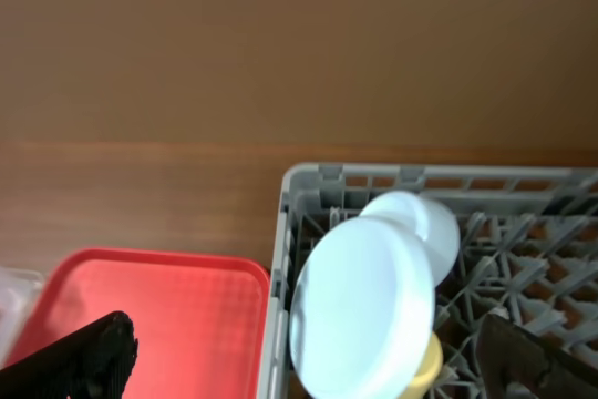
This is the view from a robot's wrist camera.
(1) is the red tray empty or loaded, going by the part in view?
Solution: looks empty
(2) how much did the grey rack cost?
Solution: Can't tell the rack's price from a photo.
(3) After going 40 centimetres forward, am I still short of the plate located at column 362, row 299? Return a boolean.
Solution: false
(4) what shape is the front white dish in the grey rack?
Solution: round
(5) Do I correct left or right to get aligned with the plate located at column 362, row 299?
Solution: right
